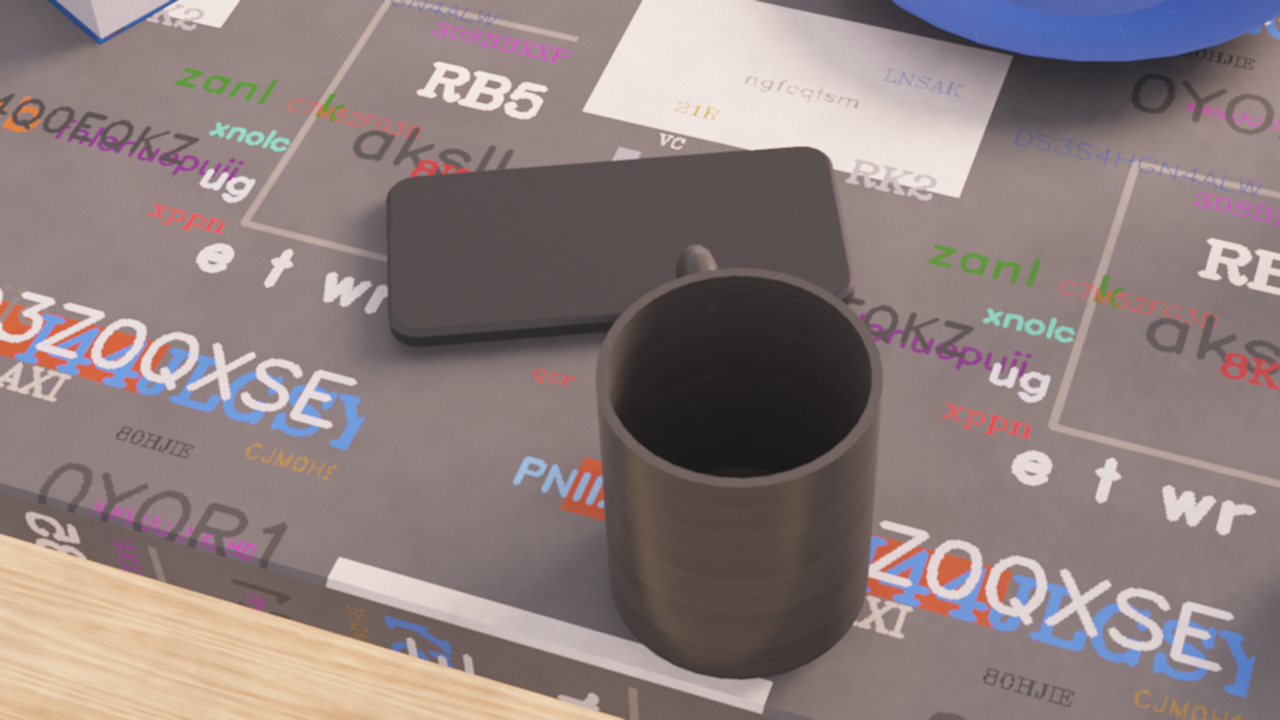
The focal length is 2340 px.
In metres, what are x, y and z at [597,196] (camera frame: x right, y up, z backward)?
(-0.015, 0.057, -0.813)

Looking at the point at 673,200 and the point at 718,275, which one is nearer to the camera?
the point at 718,275

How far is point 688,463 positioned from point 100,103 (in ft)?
0.925

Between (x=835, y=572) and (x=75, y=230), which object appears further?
(x=75, y=230)

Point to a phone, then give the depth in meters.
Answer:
(599, 238), 0.800 meters

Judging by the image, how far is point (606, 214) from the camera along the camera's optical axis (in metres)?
0.808

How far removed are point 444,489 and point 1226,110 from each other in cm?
32.0

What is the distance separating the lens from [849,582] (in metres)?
0.682

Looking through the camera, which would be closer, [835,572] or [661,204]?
[835,572]

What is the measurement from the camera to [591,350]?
2.553 ft

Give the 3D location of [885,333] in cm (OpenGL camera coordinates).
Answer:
(8.2, 0.9, -77.9)

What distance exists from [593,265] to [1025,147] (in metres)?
0.165

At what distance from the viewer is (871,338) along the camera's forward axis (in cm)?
65.4

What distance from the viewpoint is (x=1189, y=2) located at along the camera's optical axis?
87.1 centimetres

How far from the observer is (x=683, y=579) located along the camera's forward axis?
66.0 centimetres

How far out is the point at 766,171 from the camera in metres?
0.819

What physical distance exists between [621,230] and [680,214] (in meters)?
0.021

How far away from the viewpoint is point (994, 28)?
854 mm
